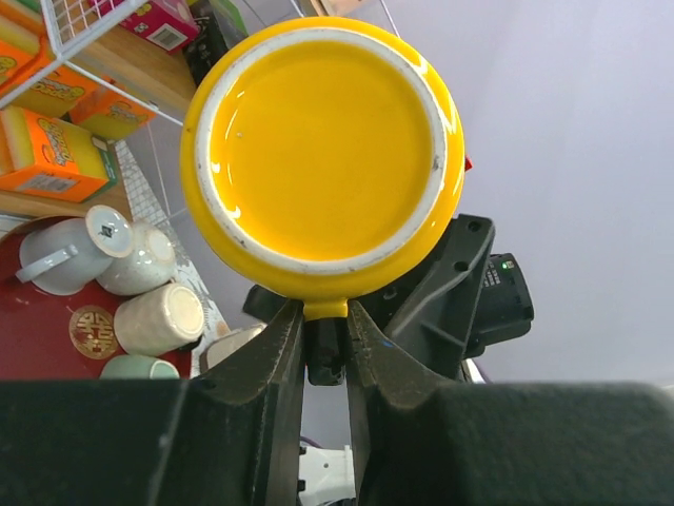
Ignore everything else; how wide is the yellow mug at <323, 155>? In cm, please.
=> 7.9
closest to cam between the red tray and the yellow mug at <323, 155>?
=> yellow mug
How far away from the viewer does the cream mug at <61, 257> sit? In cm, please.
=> 44.4
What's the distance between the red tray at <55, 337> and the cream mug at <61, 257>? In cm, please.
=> 9.7
